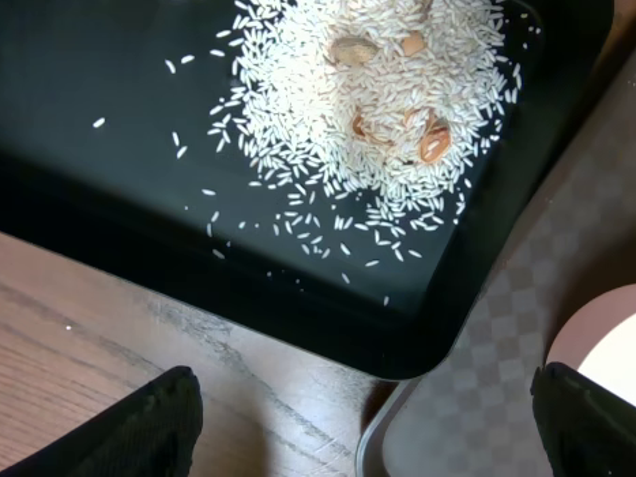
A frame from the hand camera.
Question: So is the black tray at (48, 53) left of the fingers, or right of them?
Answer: left

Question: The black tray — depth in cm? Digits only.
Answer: 19.7

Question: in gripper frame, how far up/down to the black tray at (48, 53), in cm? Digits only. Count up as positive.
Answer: 5.8

